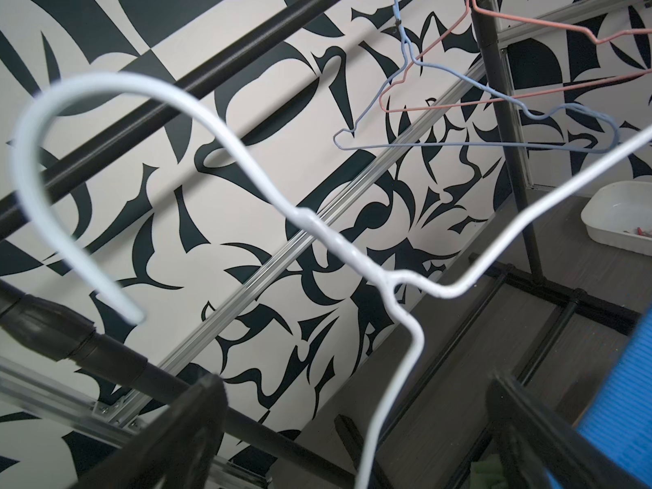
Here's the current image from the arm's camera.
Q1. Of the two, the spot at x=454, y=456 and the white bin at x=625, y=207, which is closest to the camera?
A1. The spot at x=454, y=456

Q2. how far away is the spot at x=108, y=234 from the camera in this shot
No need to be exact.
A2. 48 cm

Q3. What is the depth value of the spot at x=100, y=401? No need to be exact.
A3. 55 cm

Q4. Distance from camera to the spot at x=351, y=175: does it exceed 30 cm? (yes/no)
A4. Yes

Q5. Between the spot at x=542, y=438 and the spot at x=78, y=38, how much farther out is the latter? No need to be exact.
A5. 34 cm

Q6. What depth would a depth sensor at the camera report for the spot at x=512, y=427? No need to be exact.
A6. 7 cm

